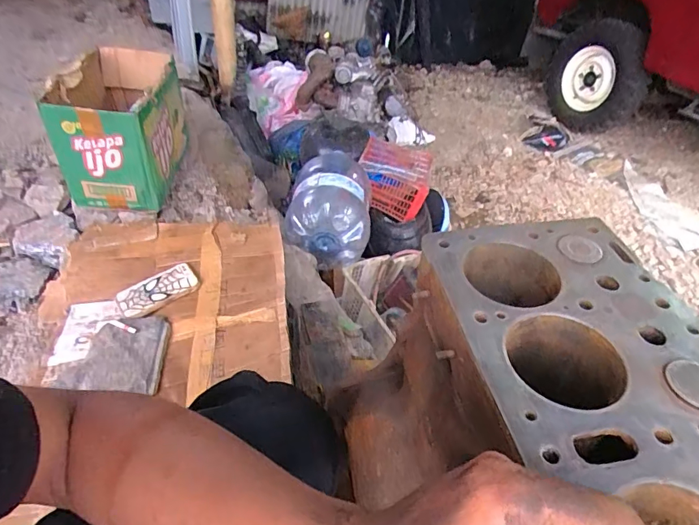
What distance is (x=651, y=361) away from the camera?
1.008 ft

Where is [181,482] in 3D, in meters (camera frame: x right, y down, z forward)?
(-0.097, 0.127, 0.256)

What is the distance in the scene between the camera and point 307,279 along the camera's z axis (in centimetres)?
106.9

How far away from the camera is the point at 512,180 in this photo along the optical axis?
247.4 centimetres

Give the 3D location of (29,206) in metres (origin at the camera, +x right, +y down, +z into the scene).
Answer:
(-0.755, -0.131, 1.050)

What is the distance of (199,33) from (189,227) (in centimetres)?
129.9

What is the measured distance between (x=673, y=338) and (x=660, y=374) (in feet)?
0.129

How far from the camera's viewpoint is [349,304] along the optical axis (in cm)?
132.4

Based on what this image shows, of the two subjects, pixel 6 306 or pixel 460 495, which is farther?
pixel 6 306

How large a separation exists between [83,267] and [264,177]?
0.720 meters

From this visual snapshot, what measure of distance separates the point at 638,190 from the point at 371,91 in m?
1.620

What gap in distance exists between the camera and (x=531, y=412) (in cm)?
27.6

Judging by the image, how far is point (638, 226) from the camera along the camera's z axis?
7.170 feet

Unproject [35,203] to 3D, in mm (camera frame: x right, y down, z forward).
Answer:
(-745, -140, 1055)

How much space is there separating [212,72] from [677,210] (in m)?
2.370

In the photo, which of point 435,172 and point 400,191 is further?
point 435,172

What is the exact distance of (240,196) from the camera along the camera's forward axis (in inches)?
49.97

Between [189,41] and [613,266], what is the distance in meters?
2.092

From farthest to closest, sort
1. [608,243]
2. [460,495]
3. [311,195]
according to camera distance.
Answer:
[311,195]
[608,243]
[460,495]

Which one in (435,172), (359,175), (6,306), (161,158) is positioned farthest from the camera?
(435,172)

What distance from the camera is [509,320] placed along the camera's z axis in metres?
0.335

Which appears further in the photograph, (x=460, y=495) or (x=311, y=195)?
(x=311, y=195)

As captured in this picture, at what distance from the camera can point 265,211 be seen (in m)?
1.320
